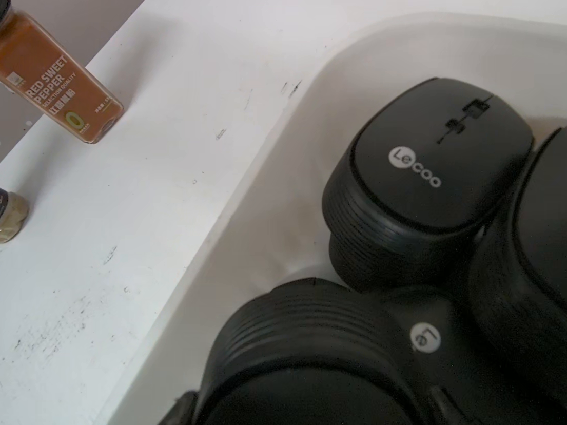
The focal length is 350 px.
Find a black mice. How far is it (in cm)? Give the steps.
Pixel: (425, 173)
Edge pixels: (354, 140), (476, 230)
Size in pixels = √((476 - 354)² + (230 - 140)²) = 152 px
Real size ≈ 5.3 cm
Depth = focal length · real size / size in pixels = 350 · 5.3 / 152 = 12.2 cm
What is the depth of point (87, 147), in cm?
29.0
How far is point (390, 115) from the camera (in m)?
0.137
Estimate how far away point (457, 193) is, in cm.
11.9
